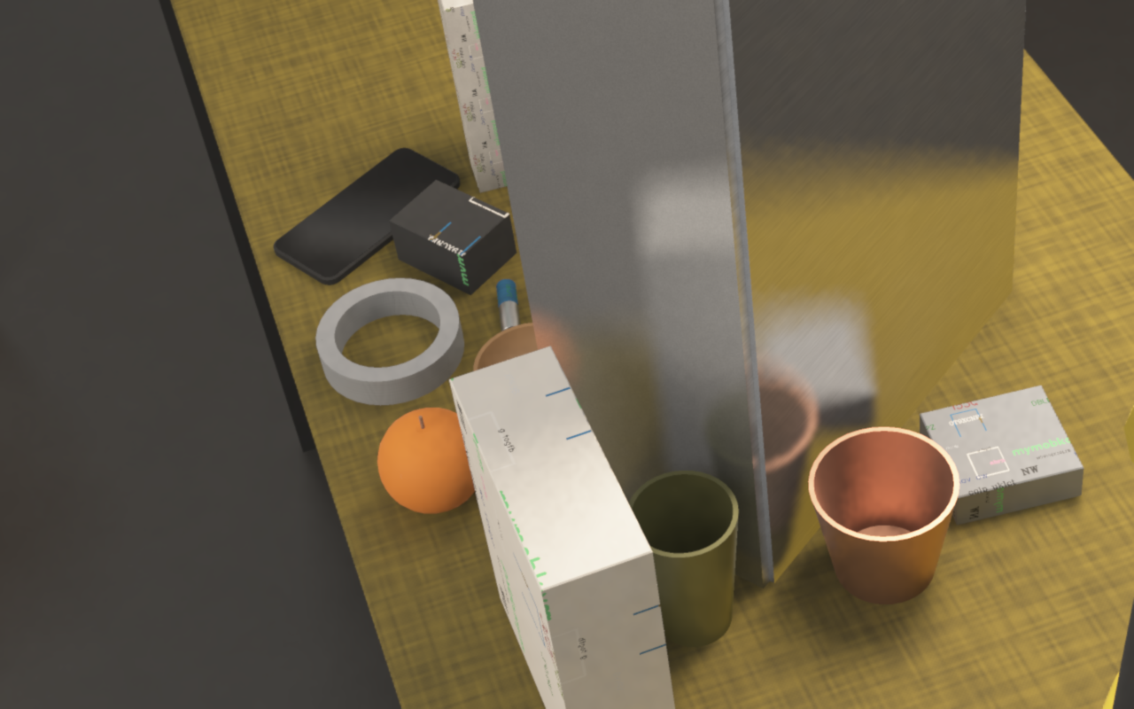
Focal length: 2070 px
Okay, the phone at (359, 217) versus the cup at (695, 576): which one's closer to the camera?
The cup.
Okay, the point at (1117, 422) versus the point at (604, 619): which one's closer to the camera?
The point at (604, 619).
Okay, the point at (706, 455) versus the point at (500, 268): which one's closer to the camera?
The point at (706, 455).
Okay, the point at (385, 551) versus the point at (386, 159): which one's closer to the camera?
The point at (385, 551).
